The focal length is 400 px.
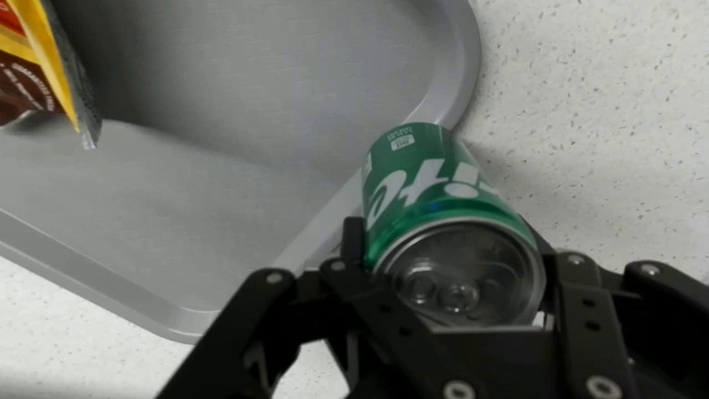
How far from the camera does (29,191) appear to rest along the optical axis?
10.35 inches

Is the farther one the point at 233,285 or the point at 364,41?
the point at 233,285

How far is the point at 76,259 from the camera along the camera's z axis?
28.4cm

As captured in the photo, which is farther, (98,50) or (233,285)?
(233,285)

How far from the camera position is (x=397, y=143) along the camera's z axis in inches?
7.27

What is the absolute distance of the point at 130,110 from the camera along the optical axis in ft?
0.783

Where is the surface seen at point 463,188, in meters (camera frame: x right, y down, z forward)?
(0.035, -0.002, 0.135)

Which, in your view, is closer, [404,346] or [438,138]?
[404,346]

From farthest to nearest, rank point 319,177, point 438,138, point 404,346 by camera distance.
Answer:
point 319,177
point 438,138
point 404,346

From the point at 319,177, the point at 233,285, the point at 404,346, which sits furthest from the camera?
the point at 233,285

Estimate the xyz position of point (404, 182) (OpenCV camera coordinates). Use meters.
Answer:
(0.017, -0.005, 0.148)

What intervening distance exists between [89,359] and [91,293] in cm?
9.4

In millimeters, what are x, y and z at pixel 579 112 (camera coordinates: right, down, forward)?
(134, -50, 244)

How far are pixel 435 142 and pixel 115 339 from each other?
31.0cm

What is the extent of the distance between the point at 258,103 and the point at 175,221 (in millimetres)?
104

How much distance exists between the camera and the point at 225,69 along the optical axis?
22.8cm

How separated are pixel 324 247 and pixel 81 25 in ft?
0.609

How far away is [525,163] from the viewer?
0.259 meters

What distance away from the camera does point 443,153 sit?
0.164 metres

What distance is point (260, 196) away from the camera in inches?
10.47

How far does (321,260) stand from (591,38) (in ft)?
0.665

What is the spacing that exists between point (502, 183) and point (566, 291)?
0.575 ft

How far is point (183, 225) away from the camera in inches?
10.86
